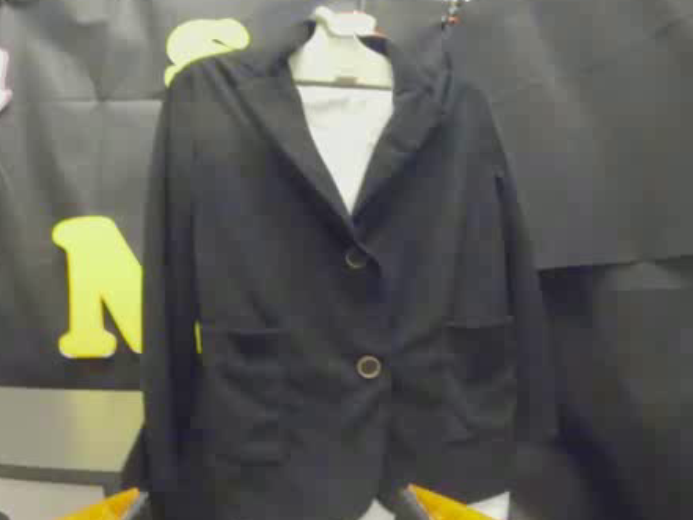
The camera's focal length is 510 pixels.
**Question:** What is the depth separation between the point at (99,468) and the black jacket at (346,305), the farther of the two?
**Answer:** Roughly 0.183 m.

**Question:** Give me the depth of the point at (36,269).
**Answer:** About 0.885 m.

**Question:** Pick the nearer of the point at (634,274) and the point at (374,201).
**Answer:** Pretty sure it's the point at (374,201).

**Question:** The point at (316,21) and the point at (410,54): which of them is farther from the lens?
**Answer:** That would be the point at (410,54).

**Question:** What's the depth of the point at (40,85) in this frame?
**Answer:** Approximately 0.909 m.

